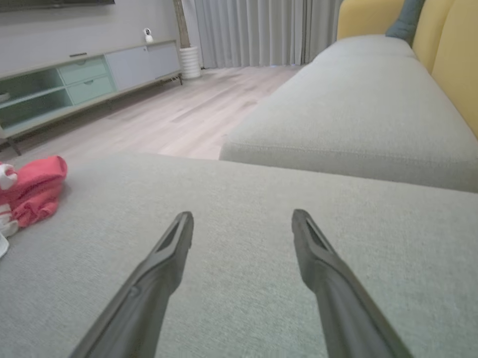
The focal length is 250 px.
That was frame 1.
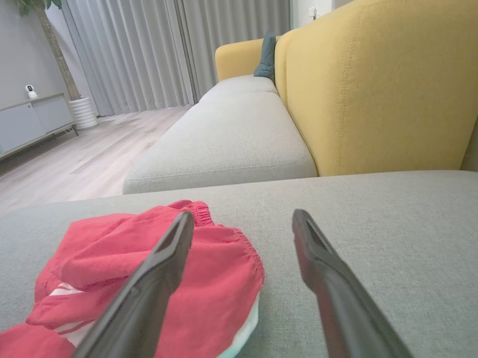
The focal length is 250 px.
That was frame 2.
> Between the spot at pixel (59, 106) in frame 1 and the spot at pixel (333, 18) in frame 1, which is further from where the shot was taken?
spot at pixel (333, 18) in frame 1
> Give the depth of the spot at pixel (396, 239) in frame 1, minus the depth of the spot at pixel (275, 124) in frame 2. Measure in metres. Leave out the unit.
-0.67
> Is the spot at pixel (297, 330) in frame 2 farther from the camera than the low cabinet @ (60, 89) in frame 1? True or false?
false
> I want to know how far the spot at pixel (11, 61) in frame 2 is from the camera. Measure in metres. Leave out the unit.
2.61
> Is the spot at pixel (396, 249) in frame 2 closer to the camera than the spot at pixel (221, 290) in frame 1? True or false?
false
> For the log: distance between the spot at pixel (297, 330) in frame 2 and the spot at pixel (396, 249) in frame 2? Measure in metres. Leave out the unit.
0.16
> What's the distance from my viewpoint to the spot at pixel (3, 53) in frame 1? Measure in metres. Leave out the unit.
1.83
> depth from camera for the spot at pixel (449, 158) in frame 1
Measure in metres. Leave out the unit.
0.44
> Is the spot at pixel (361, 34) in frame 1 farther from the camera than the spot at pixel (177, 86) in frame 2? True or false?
false
